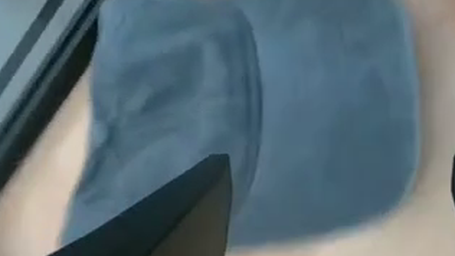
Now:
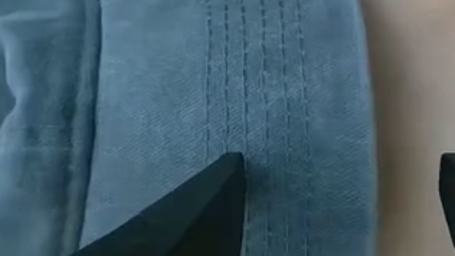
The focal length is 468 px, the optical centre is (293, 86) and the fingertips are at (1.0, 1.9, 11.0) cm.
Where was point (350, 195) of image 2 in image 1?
[407, 113]
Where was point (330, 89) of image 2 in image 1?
[393, 60]
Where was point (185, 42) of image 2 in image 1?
[308, 40]
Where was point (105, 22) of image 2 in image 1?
[255, 30]
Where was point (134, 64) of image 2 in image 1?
[279, 53]
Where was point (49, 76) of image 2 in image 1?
[233, 62]
